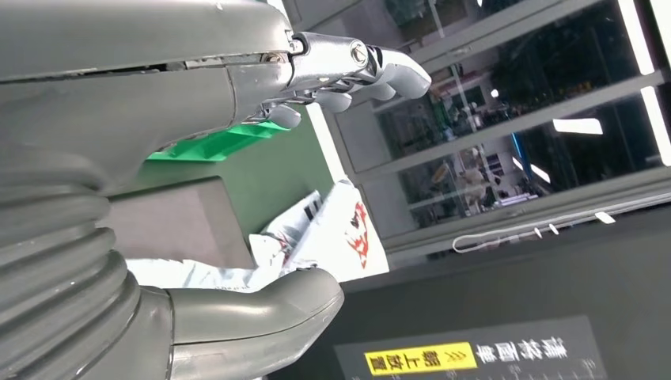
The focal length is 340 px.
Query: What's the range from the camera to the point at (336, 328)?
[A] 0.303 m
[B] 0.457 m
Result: A
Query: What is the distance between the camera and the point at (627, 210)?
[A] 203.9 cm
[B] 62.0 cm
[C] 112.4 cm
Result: A
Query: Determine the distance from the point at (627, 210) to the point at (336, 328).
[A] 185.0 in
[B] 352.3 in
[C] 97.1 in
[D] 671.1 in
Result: C
